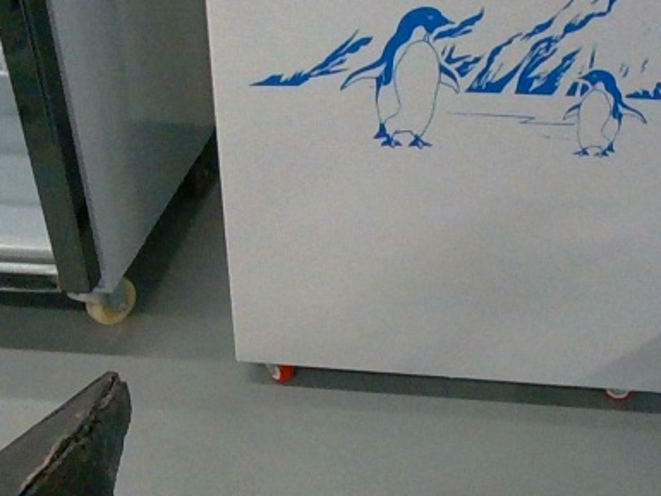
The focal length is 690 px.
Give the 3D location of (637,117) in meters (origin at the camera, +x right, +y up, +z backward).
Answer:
(0.262, 0.111, -0.579)

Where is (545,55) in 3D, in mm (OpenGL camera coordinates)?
(178, 159, -566)

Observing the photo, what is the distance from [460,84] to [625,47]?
13.5 centimetres

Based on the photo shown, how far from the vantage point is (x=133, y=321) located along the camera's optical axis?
0.877m

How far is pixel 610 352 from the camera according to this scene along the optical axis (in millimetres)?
709

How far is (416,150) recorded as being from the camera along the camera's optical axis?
62.1cm

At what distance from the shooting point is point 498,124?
0.599 meters

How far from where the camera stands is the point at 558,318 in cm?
69.3

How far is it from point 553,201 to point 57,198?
0.485 metres

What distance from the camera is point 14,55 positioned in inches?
24.66

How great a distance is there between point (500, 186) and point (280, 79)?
22.0cm

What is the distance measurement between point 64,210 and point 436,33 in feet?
1.333

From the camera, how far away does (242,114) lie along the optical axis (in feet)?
2.076

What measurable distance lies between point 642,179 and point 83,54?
535 mm

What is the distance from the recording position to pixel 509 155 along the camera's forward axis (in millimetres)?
611

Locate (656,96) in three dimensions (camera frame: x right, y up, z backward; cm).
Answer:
(27.3, 12.6, -56.9)

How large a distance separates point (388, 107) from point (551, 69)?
0.140 meters

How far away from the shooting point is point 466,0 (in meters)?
0.554
